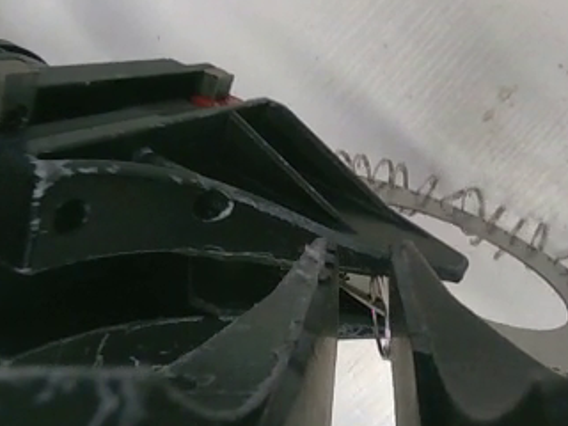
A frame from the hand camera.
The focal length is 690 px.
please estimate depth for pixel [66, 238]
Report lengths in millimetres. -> The camera is 141 millimetres from pixel [66, 238].
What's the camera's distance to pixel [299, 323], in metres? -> Its depth is about 0.098 metres.
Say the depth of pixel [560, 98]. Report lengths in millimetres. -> Approximately 306 millimetres.
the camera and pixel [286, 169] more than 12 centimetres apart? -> Yes.
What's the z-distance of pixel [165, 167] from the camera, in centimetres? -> It's 16.2 centimetres away.
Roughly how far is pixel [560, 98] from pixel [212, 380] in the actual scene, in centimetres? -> roughly 27.5 centimetres
